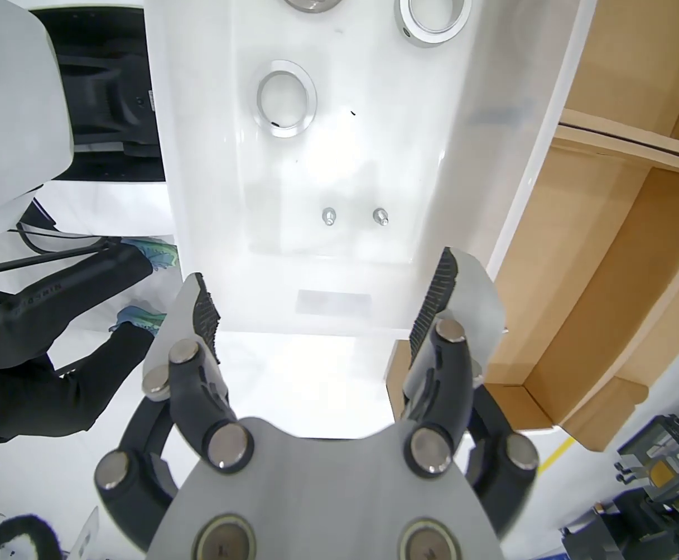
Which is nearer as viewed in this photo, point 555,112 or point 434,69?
point 555,112

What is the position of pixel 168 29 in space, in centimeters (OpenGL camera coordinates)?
(-8.0, 11.6, -10.9)

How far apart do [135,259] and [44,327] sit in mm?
282

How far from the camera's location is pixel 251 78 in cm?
17.4

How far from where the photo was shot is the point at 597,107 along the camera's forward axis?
0.667 feet

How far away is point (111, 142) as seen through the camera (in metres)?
0.569

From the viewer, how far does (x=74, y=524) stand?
2553 millimetres

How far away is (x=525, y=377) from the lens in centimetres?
38.1

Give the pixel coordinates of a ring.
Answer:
(285, 97)

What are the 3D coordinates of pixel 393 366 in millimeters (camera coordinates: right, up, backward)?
(64, -111, -350)

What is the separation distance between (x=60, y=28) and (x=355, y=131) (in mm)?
636

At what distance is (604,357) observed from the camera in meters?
0.286

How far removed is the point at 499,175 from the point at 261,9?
19.4 centimetres

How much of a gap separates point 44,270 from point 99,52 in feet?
2.728

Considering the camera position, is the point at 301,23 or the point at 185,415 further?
the point at 301,23

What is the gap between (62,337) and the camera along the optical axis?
117.0 cm

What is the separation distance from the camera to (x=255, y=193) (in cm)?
23.1

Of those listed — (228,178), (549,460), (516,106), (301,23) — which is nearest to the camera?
(516,106)

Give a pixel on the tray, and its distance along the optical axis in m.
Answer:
(352, 158), 0.219 m
